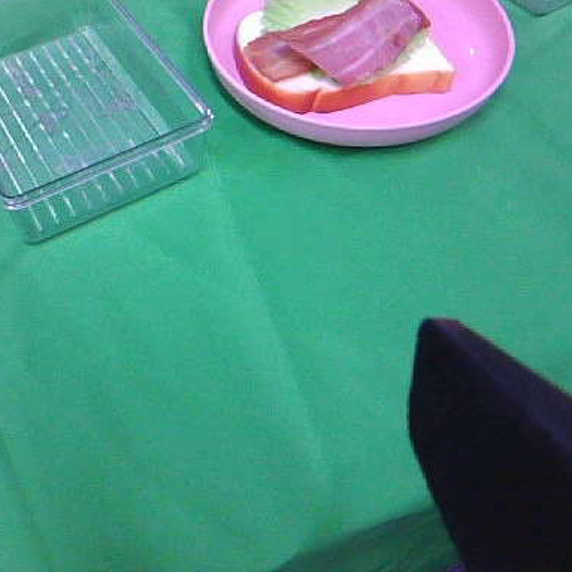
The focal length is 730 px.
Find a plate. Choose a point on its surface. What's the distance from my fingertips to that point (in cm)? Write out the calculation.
Where the fingertips would meet: pixel (180, 374), depth ≈ 12.1 cm
Plate: pixel (468, 15), depth ≈ 53.8 cm
Ahead = object depth - fingertip depth = 53.8 - 12.1 = 41.7 cm
Right of the fingertips ≈ 20.8 cm
Down from the fingertips ≈ -15.2 cm
Total distance = √(ahead² + right² + down²) = √(41.7² + 20.8² + (-15.2)²) = 49.0 cm
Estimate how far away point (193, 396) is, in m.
0.373
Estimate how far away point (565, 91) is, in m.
0.507
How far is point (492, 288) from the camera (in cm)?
40.9
